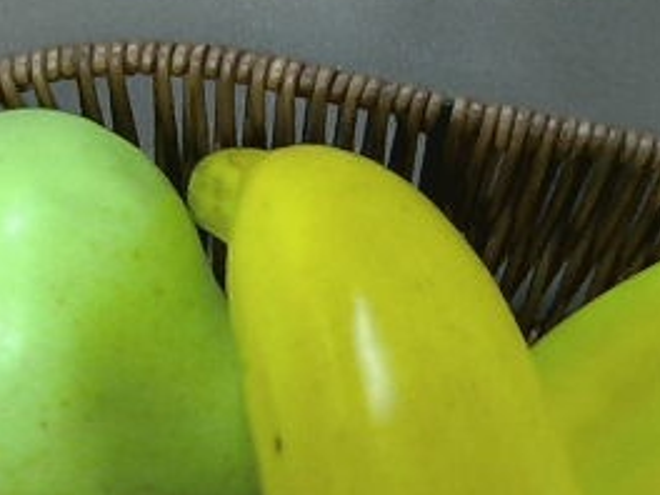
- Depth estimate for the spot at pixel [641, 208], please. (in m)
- It's 0.232 m away.
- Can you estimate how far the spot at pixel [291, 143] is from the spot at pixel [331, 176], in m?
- About 0.070 m apart.
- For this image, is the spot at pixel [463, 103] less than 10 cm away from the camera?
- no
